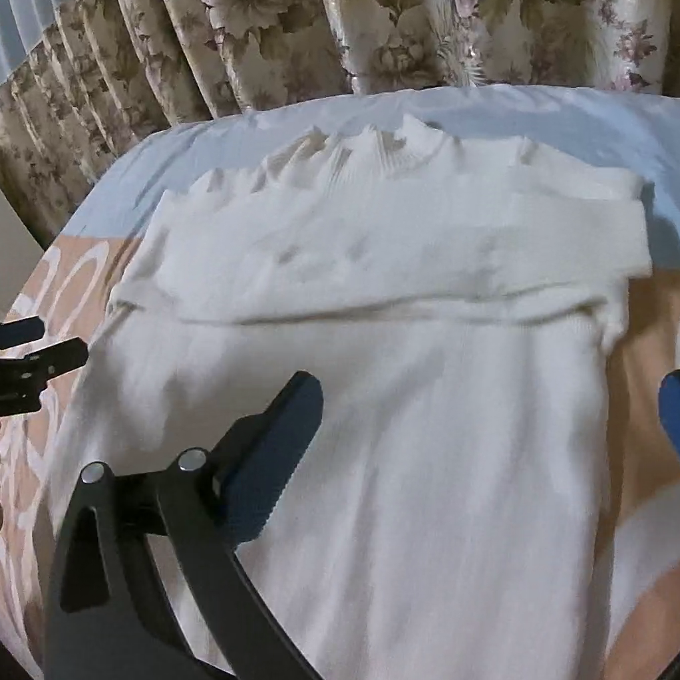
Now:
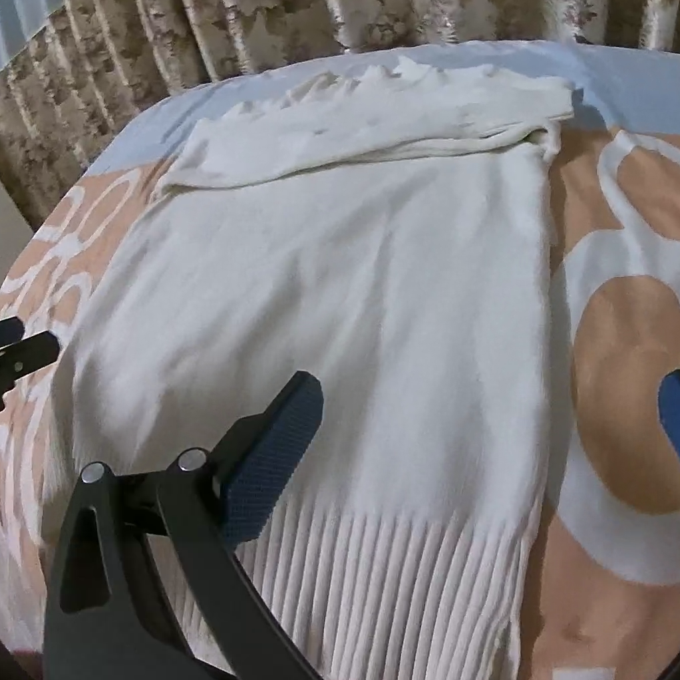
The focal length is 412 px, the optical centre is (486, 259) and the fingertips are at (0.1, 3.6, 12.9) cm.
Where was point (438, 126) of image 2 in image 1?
[448, 274]
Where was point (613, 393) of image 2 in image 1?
out of view
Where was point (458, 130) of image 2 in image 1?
[477, 283]
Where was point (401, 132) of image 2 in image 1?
[394, 280]
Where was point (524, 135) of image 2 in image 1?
[576, 305]
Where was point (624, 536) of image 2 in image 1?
out of view
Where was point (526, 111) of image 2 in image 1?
[580, 254]
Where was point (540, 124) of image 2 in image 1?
[601, 293]
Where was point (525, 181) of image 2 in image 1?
[573, 394]
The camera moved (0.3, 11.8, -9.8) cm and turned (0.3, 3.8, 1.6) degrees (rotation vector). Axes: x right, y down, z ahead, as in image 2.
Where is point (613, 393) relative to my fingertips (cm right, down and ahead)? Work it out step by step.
Match in image 1: out of view, so can't triangulate
Depth by eye ~ 18.2 cm
Right of the camera ~ 6.1 cm
Down from the camera ~ 6.4 cm
From the fingertips = (right, down, depth) - fingertips = (6.1, 6.4, 18.2) - (0.1, 3.6, 12.9) = (6.0, 2.8, 5.3) cm
Between the fingers? no
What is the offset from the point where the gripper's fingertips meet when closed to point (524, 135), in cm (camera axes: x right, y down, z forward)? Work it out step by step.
Match in image 1: (576, 305)
Lens distortion: small
Corrected for the turn = (576, 305) rotated by (-0.3, -3.8, -1.6) degrees = (549, 304)
Shift in y = 304 - 135 = 169 px
Pixels from centre = 304 - 259 = 45 px
Depth = (focal length * move down - pixels from centre * move ahead) / shift = (412 * 11.8 - 45 * (-9.8)) / 169 = (4861.6 - (-441)) / 169 = 5302.6 / 169 = 31.4 cm
Right of the camera ~ 3.0 cm
Down from the camera ~ -9.8 cm
From the fingertips = (right, down, depth) - fingertips = (3.0, -9.8, 31.4) - (0.1, 3.6, 12.9) = (2.9, -13.4, 18.5) cm
Between the fingers? no
